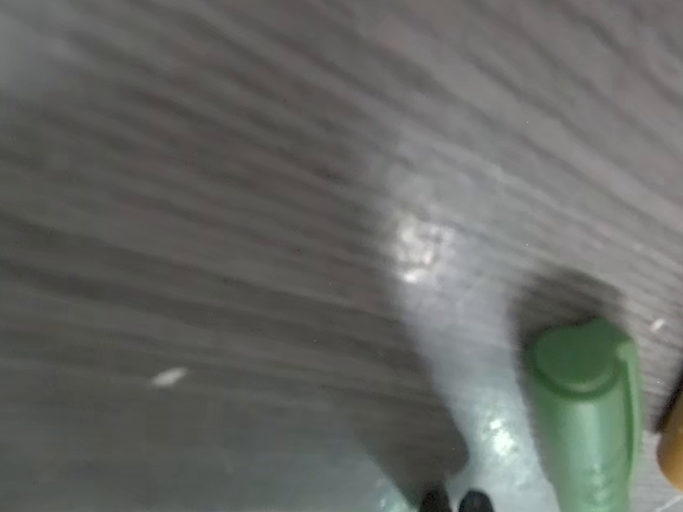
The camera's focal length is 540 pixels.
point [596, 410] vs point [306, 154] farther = point [596, 410]
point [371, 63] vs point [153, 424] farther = point [153, 424]
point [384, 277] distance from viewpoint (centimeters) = 6
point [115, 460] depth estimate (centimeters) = 7
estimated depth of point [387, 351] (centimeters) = 7
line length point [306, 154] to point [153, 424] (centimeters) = 4
